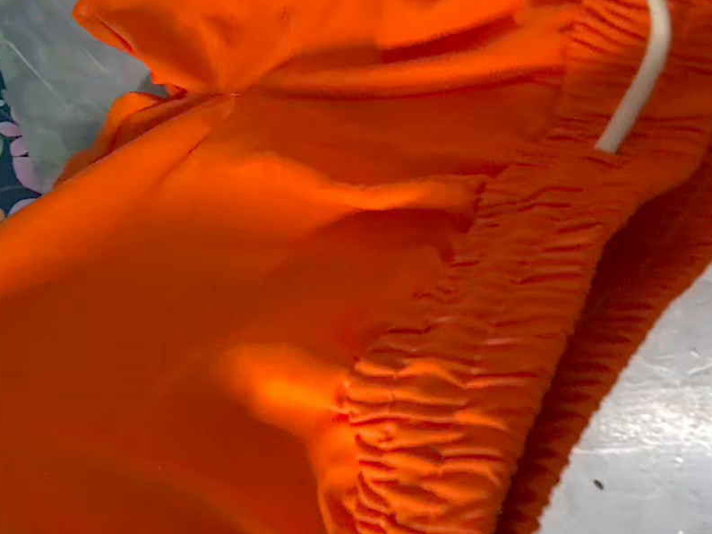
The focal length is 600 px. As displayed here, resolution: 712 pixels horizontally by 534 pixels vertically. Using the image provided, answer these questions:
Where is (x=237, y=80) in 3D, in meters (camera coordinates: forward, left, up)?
(0.346, 0.060, 0.094)

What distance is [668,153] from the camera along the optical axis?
0.448ft

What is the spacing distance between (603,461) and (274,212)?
0.16 meters

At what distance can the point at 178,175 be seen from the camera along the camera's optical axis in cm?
27.7

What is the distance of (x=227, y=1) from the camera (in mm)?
348

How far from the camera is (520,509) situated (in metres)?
0.10

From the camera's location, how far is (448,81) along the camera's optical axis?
228mm

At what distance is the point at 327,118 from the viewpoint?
0.26 meters

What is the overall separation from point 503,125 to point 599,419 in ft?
0.38

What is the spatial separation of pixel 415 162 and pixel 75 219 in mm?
172

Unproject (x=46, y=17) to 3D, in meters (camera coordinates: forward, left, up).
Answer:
(0.589, 0.264, 0.202)

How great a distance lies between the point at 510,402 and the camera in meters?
0.10

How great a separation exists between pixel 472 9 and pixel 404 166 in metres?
0.06

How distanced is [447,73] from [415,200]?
0.167 ft

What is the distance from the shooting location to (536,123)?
0.20 metres

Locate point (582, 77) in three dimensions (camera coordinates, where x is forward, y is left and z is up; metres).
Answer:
(0.161, -0.063, 0.048)

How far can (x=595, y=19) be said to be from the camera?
16.4 centimetres

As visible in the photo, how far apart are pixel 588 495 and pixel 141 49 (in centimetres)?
37.0
